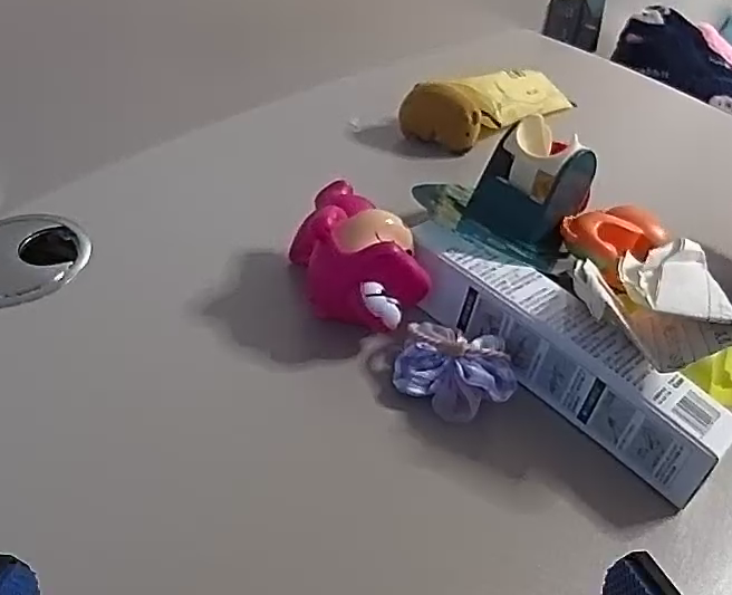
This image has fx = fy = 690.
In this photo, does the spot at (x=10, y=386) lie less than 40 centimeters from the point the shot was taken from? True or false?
True.
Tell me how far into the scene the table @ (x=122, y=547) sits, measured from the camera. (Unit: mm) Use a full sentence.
The range from the camera to the table @ (x=122, y=547) is 170 millimeters.
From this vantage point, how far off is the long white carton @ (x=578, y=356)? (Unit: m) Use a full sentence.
From where the picture was taken, the long white carton @ (x=578, y=356) is about 0.222 meters away.
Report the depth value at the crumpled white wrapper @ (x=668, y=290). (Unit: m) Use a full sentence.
The distance from the camera to the crumpled white wrapper @ (x=668, y=290) is 0.212 meters.
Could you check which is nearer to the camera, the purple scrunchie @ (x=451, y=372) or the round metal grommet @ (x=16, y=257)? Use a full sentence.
Of the purple scrunchie @ (x=451, y=372) and the round metal grommet @ (x=16, y=257), the one in front from the camera's view is the purple scrunchie.
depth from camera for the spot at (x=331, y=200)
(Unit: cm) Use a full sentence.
The spot at (x=331, y=200) is at a depth of 26.6 centimeters.
